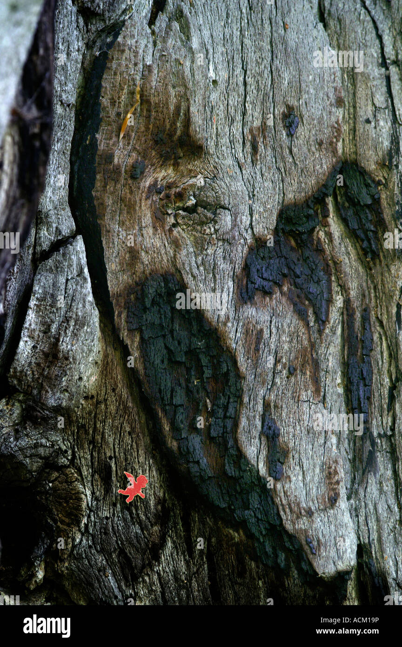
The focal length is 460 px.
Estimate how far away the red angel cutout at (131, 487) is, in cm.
246.1
